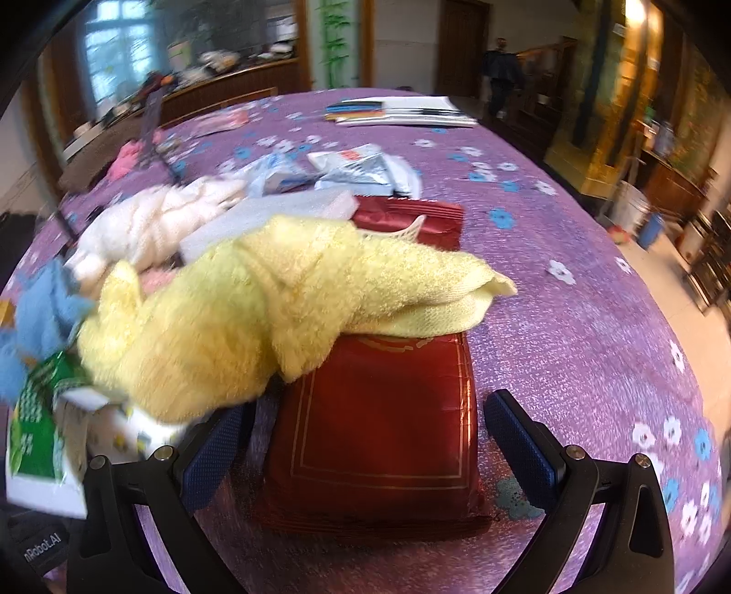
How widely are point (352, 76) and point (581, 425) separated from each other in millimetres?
1379

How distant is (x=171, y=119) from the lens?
0.693 m

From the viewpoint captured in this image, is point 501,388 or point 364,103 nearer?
point 501,388

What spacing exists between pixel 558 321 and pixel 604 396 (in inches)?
1.59

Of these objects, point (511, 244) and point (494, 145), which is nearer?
point (511, 244)

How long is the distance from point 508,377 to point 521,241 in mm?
83

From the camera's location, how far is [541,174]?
0.192 m

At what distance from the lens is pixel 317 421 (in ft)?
0.229

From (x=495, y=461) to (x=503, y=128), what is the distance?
2995 millimetres

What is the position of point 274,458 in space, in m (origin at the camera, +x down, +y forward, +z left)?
(0.038, 0.064, 0.025)

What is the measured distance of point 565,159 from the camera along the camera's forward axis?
1.401 meters

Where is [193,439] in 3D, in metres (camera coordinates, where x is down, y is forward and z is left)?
(0.033, 0.057, 0.046)

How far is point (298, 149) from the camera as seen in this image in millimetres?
206

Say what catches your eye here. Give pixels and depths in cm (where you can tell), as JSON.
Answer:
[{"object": "blue cloth", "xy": [41, 320]}, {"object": "green-printed package", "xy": [36, 434]}, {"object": "dark red pouch", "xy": [379, 434], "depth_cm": 6.7}, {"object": "yellow towel", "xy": [273, 311]}, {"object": "white fluffy cloth", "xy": [155, 224]}]

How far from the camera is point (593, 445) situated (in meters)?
0.073

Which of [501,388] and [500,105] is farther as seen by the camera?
[500,105]

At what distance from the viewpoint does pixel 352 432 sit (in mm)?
67

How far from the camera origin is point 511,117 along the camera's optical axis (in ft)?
6.911
